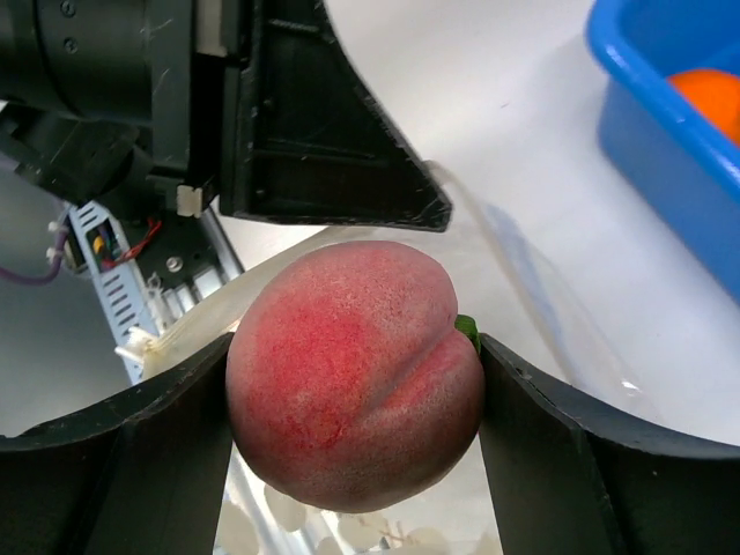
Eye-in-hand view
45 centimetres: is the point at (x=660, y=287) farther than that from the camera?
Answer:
No
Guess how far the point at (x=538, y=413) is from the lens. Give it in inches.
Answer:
About 3.6 inches
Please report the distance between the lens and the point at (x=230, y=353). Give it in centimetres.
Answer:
About 11.4 centimetres
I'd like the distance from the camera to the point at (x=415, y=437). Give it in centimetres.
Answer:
About 9.9 centimetres
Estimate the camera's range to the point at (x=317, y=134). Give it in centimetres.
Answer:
About 15.2 centimetres
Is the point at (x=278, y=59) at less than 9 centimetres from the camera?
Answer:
No
